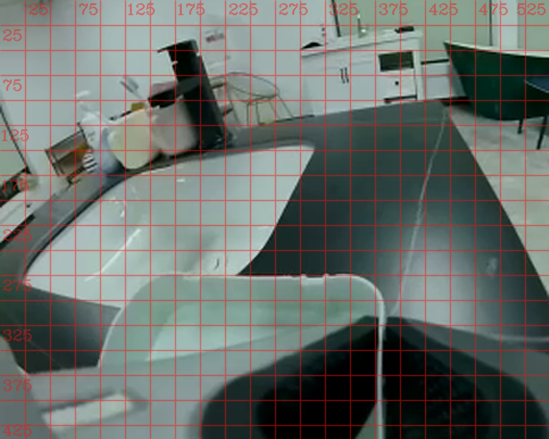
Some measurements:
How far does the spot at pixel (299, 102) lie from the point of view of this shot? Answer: 2.88 m
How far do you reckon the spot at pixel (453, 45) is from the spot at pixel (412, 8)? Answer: 0.78 m
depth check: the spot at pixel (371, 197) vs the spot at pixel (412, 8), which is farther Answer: The spot at pixel (412, 8)
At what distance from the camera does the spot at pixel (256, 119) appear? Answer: 2.94 m
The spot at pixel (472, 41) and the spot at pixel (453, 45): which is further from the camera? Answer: The spot at pixel (472, 41)
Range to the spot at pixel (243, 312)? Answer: 0.15 m
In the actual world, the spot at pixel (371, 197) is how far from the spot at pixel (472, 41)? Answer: 3.03 m
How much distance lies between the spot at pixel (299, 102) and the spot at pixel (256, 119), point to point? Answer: 0.49 m
